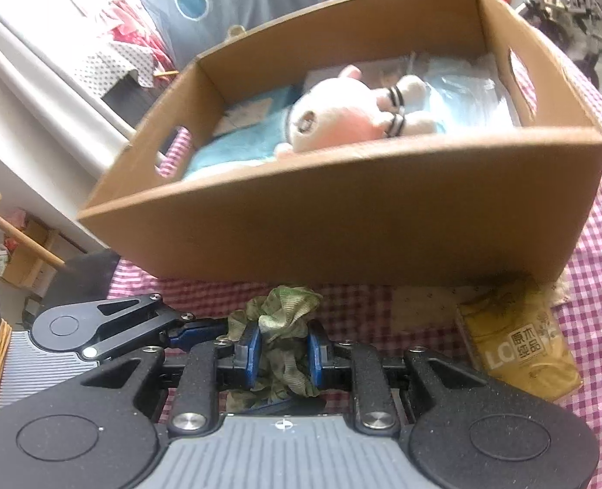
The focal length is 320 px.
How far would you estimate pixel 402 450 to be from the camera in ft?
0.170

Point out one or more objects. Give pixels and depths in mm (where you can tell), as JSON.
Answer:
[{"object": "box", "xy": [330, 214], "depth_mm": 158}, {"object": "yellow packet", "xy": [521, 345], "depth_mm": 134}, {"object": "scrunchie", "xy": [286, 306], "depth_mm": 128}, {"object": "checked tablecloth", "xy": [590, 258]}]

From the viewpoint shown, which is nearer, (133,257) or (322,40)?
(133,257)

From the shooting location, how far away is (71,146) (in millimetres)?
892

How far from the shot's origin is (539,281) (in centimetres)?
16.3

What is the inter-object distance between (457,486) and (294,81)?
0.422 meters

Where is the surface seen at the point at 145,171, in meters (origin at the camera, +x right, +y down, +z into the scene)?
(-0.166, -0.080, 0.314)

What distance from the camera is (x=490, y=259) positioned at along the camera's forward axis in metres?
0.156

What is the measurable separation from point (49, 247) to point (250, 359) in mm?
1398

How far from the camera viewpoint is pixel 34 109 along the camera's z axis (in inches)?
29.82

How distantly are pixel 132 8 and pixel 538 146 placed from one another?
7.369 ft

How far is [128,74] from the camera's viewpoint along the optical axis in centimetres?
120.1

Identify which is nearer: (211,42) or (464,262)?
(464,262)

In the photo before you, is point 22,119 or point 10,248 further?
point 10,248

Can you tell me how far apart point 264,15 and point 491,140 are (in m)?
1.786

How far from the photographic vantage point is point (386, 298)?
8.32 inches

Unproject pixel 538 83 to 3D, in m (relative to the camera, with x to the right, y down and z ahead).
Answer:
(0.163, -0.110, 0.156)

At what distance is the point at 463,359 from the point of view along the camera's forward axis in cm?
16.9
